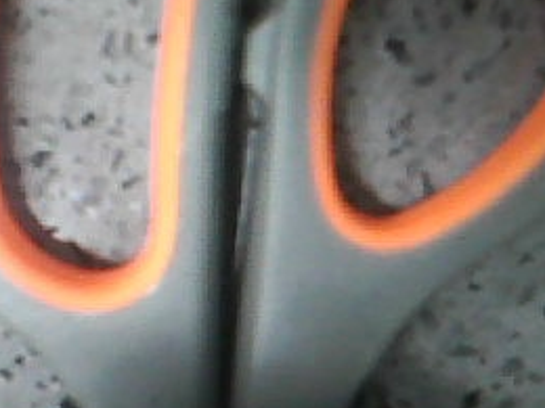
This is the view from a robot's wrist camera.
the point at column 411, row 360 camera distance	12.4 centimeters
the point at column 294, row 99 range from camera	10.7 centimeters
Euclidean distance the point at column 158, row 116 to the point at column 411, row 360	4.2 centimeters
depth at the point at column 162, row 132	11.1 centimeters
the point at column 74, row 247 camera depth	11.9 centimeters
depth of the point at column 344, row 95	11.8 centimeters
